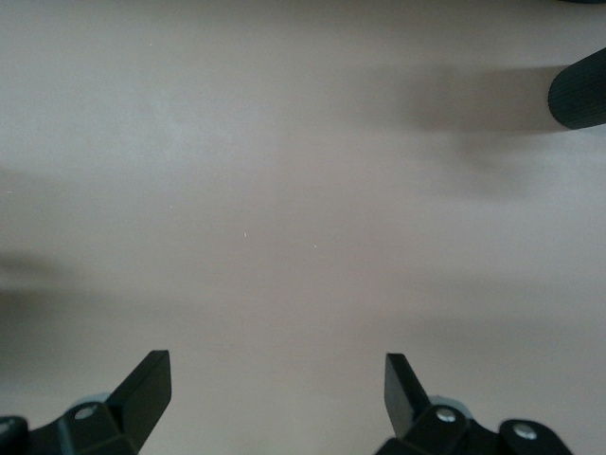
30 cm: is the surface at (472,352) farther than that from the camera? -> yes
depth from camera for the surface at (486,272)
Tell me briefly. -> 58.6 cm from the camera.
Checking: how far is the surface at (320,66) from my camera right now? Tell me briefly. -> Roughly 56.1 cm.
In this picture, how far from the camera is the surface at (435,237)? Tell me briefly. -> Around 58.4 cm.
